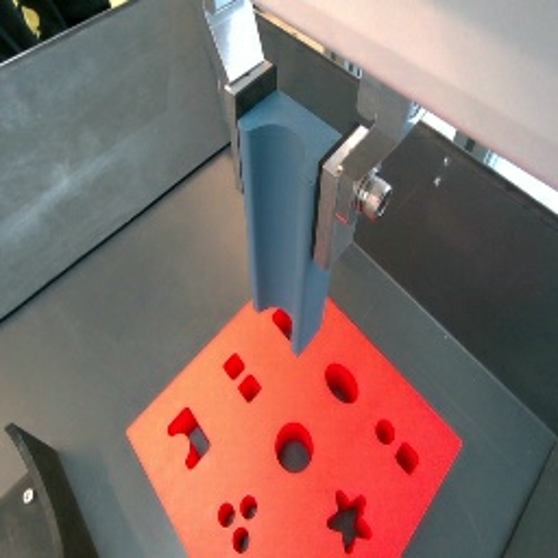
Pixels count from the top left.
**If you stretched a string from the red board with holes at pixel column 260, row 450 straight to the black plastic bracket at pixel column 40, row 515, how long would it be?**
23.2 cm.

